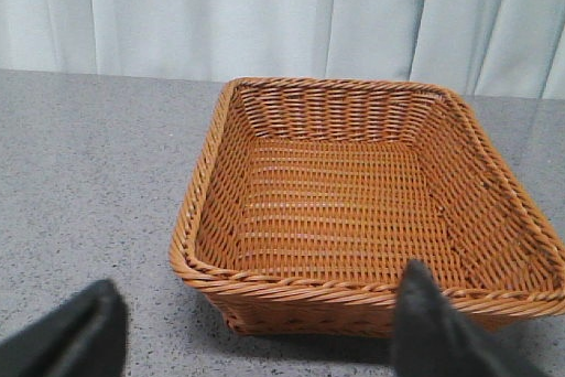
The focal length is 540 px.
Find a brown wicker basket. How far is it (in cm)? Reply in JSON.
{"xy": [329, 181], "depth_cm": 51.5}
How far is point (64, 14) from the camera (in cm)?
71.3
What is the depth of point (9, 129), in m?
0.604
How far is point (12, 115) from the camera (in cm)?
63.6
